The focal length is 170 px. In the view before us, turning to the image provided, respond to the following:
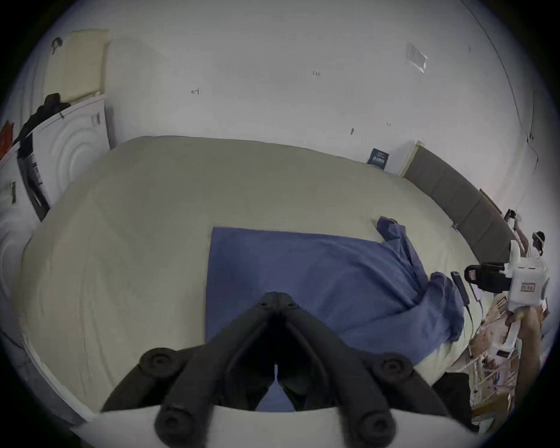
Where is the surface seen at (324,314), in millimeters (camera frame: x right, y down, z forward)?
(76, 155, 256)

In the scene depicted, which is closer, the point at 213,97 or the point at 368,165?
the point at 213,97

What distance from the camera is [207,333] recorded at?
0.200m

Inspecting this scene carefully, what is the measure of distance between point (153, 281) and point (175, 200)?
9.02 inches

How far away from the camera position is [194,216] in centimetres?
36.1

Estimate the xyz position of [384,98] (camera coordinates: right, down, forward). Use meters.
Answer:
(0.681, -0.819, 0.761)

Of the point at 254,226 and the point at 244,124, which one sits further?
the point at 244,124

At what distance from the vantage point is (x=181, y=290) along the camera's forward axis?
237 mm

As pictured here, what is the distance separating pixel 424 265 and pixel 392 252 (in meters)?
0.169

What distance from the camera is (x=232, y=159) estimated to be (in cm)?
62.9

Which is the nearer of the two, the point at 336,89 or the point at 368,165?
the point at 336,89

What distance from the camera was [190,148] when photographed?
2.155 ft

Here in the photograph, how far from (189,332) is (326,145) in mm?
1130

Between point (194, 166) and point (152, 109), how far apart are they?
660 mm

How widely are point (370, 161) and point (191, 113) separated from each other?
1242 mm

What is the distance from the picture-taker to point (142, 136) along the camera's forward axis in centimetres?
74.3

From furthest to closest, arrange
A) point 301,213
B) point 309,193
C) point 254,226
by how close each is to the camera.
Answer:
point 309,193 > point 301,213 > point 254,226

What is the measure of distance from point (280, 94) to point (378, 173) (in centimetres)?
75.3

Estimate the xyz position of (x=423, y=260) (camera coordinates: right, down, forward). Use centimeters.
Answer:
(47.1, 11.8, 41.6)

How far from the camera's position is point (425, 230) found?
1.808 feet

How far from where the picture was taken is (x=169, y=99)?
649 millimetres

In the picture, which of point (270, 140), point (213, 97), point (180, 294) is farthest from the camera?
point (270, 140)

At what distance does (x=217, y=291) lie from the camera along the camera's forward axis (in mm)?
252
